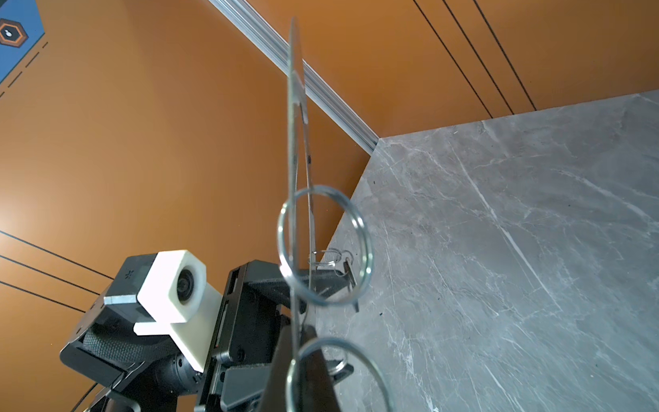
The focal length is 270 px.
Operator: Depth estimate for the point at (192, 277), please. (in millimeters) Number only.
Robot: 168
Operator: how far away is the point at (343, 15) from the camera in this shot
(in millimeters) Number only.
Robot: 522
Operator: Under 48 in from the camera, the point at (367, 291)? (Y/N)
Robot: Y
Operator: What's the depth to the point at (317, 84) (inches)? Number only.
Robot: 29
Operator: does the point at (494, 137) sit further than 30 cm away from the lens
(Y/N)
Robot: Y
